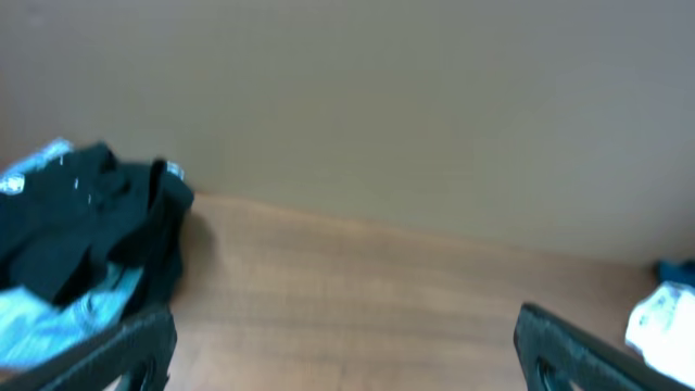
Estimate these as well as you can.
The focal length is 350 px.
[request] For this image, determine the depth of the spot at pixel [238, 204].
[reply] Close to 0.610m.
[request] Distance of the spot at pixel [299, 184] from the lens?
[reply] Approximately 0.603m.
[request] Find out if the spot at pixel [507, 111] is farther than 1.2m from the camera
(Y/N)
[reply] N.
[request] At what distance from the camera does the spot at pixel [458, 223] appear?
[reply] It's 0.661m away.
[request] What is the depth value of the spot at pixel [412, 246]?
[reply] Maybe 0.629m.
[request] Any idea how far the spot at pixel [412, 246] is from the spot at pixel [218, 64]?
[reply] I'd say 0.423m.
[request] Depth estimate for the spot at pixel [218, 64], please.
[reply] Somewhere near 0.479m.
[request] What's the range from the camera to the spot at pixel [588, 116]?
[reply] Roughly 0.528m from the viewpoint.
